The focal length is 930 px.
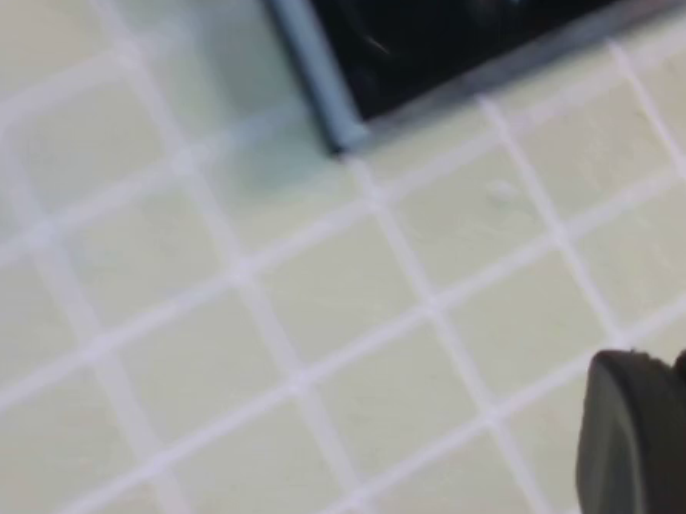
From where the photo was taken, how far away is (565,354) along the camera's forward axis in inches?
11.91

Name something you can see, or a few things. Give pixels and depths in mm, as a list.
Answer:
- case (316,45): 276 mm

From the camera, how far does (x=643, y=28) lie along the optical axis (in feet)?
1.053

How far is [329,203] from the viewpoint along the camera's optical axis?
0.983 ft

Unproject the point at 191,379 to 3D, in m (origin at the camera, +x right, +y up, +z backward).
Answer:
(-0.047, -0.038, -0.287)

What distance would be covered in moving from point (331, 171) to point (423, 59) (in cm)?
5.1

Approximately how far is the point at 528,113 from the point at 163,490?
0.553 ft

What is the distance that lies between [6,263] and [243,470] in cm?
9.7

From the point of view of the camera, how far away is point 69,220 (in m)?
0.289

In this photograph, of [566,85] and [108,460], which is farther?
[566,85]

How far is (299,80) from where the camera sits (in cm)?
30.4

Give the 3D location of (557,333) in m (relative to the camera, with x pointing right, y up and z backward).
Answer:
(0.069, -0.024, -0.303)

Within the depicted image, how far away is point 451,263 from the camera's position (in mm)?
302

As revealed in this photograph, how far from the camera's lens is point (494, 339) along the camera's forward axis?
300 millimetres

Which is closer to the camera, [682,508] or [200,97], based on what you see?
[682,508]

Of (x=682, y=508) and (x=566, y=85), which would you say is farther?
(x=566, y=85)

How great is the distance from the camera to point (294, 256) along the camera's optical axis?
29.6 cm
